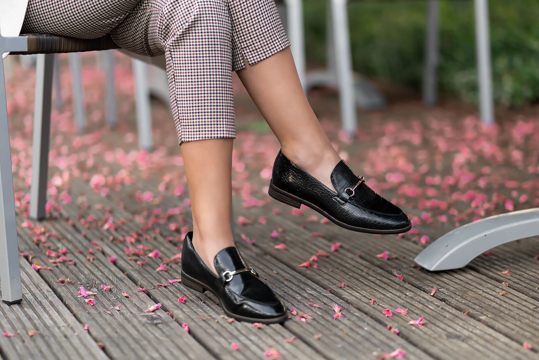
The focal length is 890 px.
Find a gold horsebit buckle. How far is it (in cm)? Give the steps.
Position in the image: (236, 272)
Opposite edges: (221, 276), (254, 270)
Size in pixels = sqrt((254 - 221)^2 + (276 - 270)^2) = 34 px
Physical size ≈ 5.2 cm
Depth = focal length * physical size / size in pixels = 890 * 5.2 / 34 = 136.1 cm
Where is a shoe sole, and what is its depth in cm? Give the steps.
Position in the image: (300, 201)
Opposite edges: (268, 191), (406, 231)
Size in pixels = sqrt((406 - 268)^2 + (231 - 191)^2) = 144 px
Physical size ≈ 25.7 cm
Depth = focal length * physical size / size in pixels = 890 * 25.7 / 144 = 158.8 cm
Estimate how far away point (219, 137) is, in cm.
140.3
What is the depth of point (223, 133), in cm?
140.6
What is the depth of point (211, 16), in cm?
140.6
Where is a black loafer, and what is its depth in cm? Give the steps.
Position in the image: (340, 203)
Opposite edges: (272, 174), (411, 226)
Size in pixels = sqrt((411 - 272)^2 + (226 - 174)^2) = 148 px
Physical size ≈ 25.4 cm
Depth = focal length * physical size / size in pixels = 890 * 25.4 / 148 = 152.7 cm
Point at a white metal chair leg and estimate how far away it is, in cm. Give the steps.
Position in the image: (41, 135)
Opposite edges: (38, 219), (44, 54)
Size in pixels = sqrt((44 - 38)^2 + (219 - 54)^2) = 165 px
Physical size ≈ 35.5 cm
Depth = focal length * physical size / size in pixels = 890 * 35.5 / 165 = 191.5 cm
